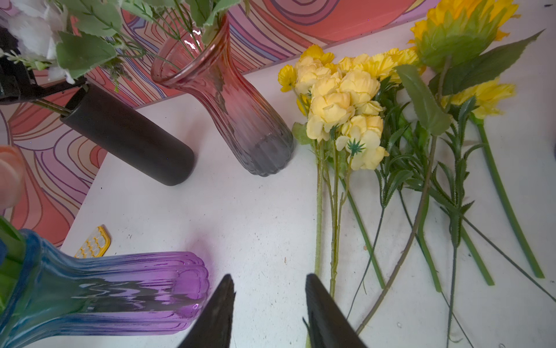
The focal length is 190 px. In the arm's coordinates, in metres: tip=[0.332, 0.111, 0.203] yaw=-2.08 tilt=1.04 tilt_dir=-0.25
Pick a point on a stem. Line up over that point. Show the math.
Stem: pixel (466, 238)
Where the gripper would land: (327, 291)
Offset right in the image ≈ 0.155 m
Offset up in the image ≈ 0.048 m
Image right, in the arm's axes = (cos(yaw), sin(yaw)) = (cos(-2.08), sin(-2.08)) = (-0.487, -0.873)
Image up, in the arm's axes = (-sin(yaw), cos(yaw)) = (0.873, -0.487)
Move = offset right × image right + offset up × image up = 0.155 × (-0.487, -0.873) + 0.048 × (0.873, -0.487) = (-0.034, -0.159) m
Goal = tip + move = (0.332, 0.111) + (-0.034, -0.159) = (0.298, -0.048) m
Distance to move = √((-0.034)² + (-0.159)²) = 0.163 m
Lined up to begin with (within 0.02 m)? 0.163 ≥ 0.02, so no
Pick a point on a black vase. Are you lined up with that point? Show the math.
Black vase: pixel (101, 117)
Where the gripper would land: (327, 291)
Offset right in the image ≈ -0.305 m
Offset up in the image ≈ 0.226 m
Image right, in the arm's axes = (cos(yaw), sin(yaw)) = (cos(-2.08), sin(-2.08)) = (-0.487, -0.873)
Image up, in the arm's axes = (-sin(yaw), cos(yaw)) = (0.873, -0.487)
Move = offset right × image right + offset up × image up = -0.305 × (-0.487, -0.873) + 0.226 × (0.873, -0.487) = (0.346, 0.156) m
Goal = tip + move = (0.332, 0.111) + (0.346, 0.156) = (0.678, 0.267) m
Distance to move = √(0.346² + 0.156²) = 0.380 m
Lined up (within 0.02 m)? 0.380 ≥ 0.02, so no
